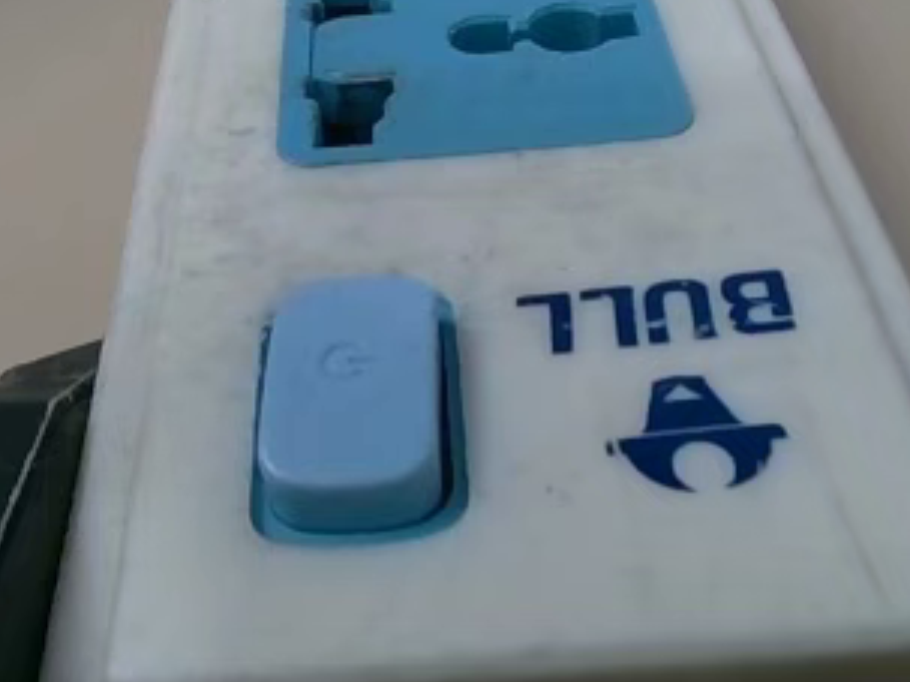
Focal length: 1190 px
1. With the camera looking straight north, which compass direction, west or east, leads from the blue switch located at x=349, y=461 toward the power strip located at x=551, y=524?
east
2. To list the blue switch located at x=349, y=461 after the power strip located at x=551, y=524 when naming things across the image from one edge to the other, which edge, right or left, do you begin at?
right
